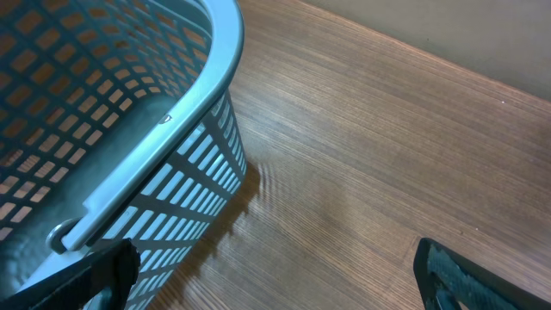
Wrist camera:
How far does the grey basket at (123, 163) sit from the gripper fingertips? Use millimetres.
I'd put it at 100 millimetres.
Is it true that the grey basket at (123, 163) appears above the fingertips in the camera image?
Yes.
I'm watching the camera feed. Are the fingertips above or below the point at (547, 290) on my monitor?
In the photo, the fingertips are above the point at (547, 290).
